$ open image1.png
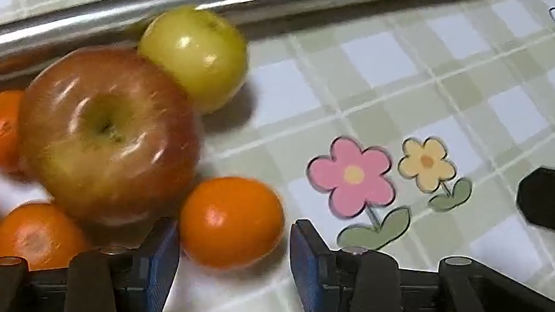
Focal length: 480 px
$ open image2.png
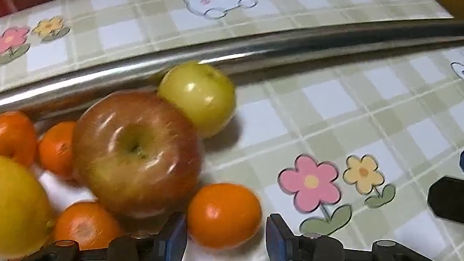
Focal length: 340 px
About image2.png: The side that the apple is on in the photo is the left.
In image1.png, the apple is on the left.
